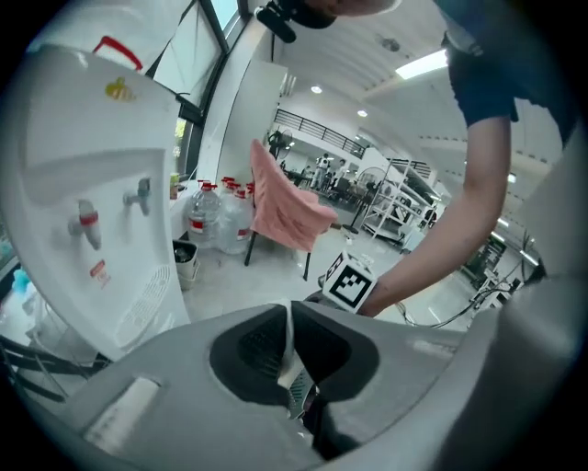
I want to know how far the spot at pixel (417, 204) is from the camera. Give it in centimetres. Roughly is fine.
289 cm.
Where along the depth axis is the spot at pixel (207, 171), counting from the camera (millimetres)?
1313 mm.
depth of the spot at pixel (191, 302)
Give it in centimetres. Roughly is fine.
62 cm.
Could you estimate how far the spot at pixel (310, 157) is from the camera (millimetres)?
5092 mm.
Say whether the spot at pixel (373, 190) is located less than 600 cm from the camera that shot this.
Yes.
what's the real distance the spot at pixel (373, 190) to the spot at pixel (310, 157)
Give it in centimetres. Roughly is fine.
302 cm.
